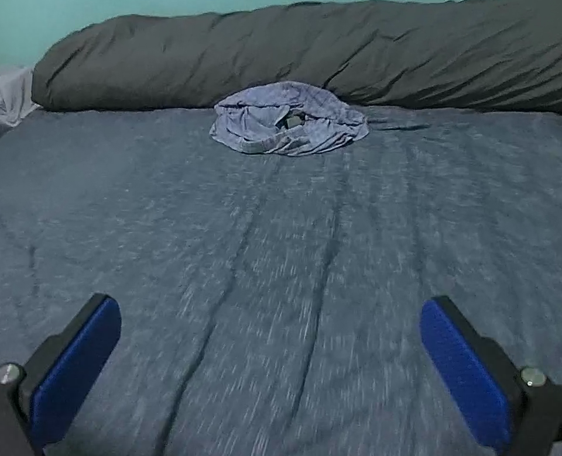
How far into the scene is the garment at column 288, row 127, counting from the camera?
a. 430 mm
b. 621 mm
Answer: b
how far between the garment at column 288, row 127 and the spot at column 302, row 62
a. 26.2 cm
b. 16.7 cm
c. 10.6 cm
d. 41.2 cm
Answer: b
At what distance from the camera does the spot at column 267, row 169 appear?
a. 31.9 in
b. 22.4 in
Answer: b
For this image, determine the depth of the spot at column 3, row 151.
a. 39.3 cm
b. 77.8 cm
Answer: b
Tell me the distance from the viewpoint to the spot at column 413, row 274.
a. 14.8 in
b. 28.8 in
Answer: a
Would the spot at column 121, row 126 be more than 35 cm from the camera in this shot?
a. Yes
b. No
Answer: a
